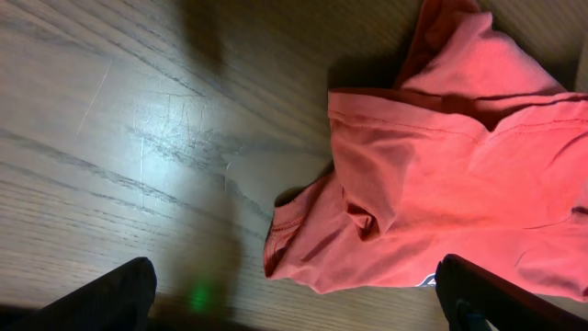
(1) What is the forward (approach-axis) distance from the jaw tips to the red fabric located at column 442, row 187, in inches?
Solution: 5.0 in
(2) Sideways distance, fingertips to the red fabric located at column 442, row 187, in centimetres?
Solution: right by 11.2 cm
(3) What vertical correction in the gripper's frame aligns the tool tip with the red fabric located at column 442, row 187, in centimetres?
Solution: down by 4.2 cm
